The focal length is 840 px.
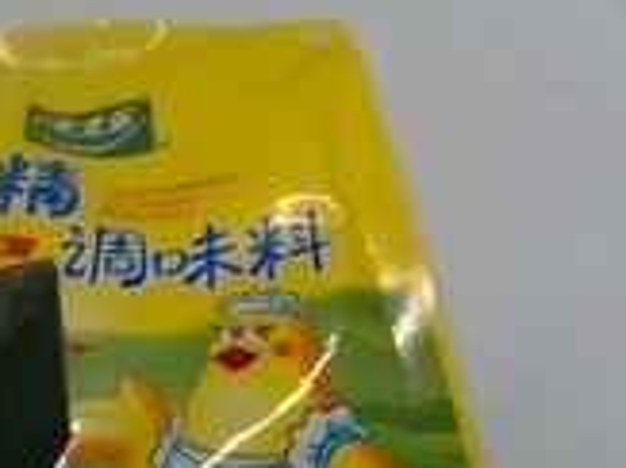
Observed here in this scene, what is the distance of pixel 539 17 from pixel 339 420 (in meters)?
0.171

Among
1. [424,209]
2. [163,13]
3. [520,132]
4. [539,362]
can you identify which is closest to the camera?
[539,362]

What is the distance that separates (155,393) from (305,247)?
0.049 m

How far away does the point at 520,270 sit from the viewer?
0.688 feet

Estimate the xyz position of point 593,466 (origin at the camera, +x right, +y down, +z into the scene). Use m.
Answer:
(0.059, 0.049, 0.176)

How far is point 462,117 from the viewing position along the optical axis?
0.805 ft

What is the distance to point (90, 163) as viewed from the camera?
0.204 meters

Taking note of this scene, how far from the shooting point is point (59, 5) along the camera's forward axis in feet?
0.894

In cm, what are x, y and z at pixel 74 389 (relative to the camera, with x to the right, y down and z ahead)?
(-4.7, 3.1, 16.3)

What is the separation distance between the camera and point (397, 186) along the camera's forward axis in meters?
0.211

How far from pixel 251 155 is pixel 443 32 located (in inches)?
3.73

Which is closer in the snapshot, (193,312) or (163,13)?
(193,312)

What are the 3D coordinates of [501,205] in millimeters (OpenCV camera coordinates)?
(50, -7, 224)

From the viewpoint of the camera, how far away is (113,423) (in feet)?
0.522

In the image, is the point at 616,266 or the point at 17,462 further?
the point at 616,266

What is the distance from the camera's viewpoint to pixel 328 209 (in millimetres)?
200

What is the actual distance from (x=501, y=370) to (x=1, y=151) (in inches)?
5.16

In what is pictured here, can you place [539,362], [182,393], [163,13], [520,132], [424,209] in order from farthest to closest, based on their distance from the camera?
[163,13] → [520,132] → [424,209] → [539,362] → [182,393]

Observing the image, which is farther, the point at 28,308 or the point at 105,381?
the point at 105,381

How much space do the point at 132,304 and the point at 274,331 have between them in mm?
31

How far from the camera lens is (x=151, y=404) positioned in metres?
0.163

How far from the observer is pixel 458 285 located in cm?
20.6
